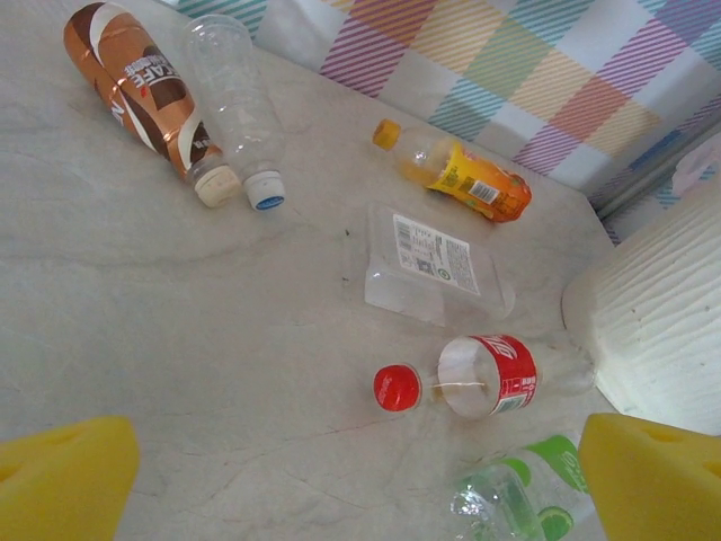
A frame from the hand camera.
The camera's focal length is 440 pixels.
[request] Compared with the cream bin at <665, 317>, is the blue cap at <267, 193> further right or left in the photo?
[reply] Left
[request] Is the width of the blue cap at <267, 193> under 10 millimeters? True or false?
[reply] False
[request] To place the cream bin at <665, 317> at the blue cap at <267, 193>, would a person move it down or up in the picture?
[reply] Up
